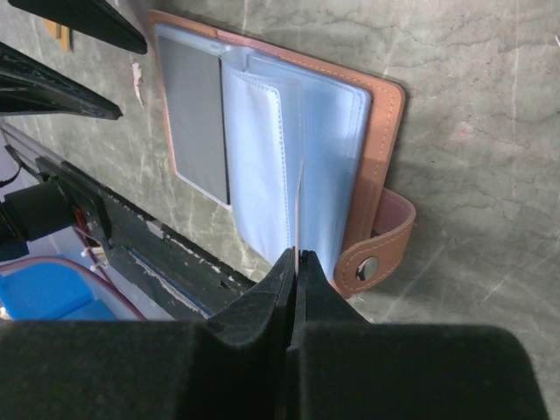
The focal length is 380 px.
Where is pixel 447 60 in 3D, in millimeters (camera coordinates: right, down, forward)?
(53, -47, 115)

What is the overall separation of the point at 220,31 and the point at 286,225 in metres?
0.097

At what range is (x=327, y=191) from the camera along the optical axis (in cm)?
16.4

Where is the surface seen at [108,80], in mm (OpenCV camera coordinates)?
(-133, -100, 306)

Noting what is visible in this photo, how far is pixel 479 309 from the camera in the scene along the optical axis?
0.465 feet

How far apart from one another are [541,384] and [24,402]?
0.544ft

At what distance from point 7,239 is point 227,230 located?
317 millimetres

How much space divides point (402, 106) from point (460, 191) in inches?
1.43

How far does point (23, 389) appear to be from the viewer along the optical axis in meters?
0.032

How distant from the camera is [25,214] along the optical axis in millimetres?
460

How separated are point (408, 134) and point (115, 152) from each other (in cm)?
29.4

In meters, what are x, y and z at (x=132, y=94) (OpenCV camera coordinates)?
(-0.106, -0.083, 0.284)

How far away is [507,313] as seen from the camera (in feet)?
0.439

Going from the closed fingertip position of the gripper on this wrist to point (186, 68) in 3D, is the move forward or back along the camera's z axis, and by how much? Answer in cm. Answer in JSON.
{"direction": "forward", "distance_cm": 5.3}

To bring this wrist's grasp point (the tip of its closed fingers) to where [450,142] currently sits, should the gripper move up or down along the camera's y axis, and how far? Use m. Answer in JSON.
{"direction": "up", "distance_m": 0.041}

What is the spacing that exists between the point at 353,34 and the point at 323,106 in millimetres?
28

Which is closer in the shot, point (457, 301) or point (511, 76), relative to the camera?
point (511, 76)

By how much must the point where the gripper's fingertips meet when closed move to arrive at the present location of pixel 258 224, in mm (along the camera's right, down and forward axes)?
(-19, -10, 52)

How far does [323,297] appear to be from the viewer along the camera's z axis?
9.2cm

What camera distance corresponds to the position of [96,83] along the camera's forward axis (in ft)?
1.061

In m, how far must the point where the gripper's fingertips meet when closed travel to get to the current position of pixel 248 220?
0.065

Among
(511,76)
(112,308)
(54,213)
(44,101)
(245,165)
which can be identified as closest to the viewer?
(511,76)

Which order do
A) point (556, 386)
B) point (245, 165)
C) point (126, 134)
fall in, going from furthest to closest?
point (126, 134) > point (245, 165) > point (556, 386)

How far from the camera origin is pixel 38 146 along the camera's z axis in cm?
55.8

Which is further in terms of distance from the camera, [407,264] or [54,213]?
[54,213]

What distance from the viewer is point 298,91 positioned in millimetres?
155

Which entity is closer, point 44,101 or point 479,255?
point 479,255
